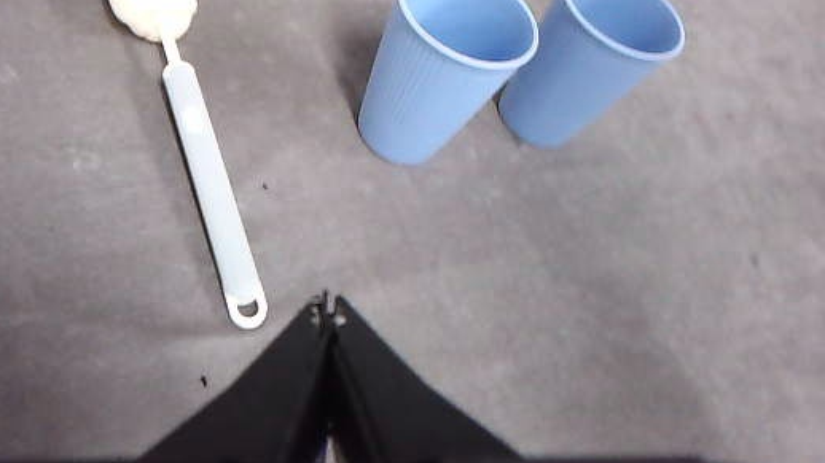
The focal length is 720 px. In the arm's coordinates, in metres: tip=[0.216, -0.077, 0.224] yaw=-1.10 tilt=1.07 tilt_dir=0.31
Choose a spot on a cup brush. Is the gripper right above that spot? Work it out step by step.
Cup brush: at (196, 136)
Where the gripper would land: below the image
Offset right in the image ≈ -0.021 m
Offset up in the image ≈ 0.203 m
Image right, in the arm's axes = (cos(yaw), sin(yaw)) = (cos(-1.10), sin(-1.10)) = (0.454, -0.891)
Image up, in the arm's axes = (-sin(yaw), cos(yaw)) = (0.891, 0.454)
Move = offset right × image right + offset up × image up = -0.021 × (0.454, -0.891) + 0.203 × (0.891, 0.454) = (0.171, 0.111) m
Goal = tip + move = (0.216, -0.077) + (0.171, 0.111) = (0.387, 0.034) m
Distance to move = √(0.171² + 0.111²) = 0.204 m
Lined up (within 0.02 m)? 0.204 ≥ 0.02, so no
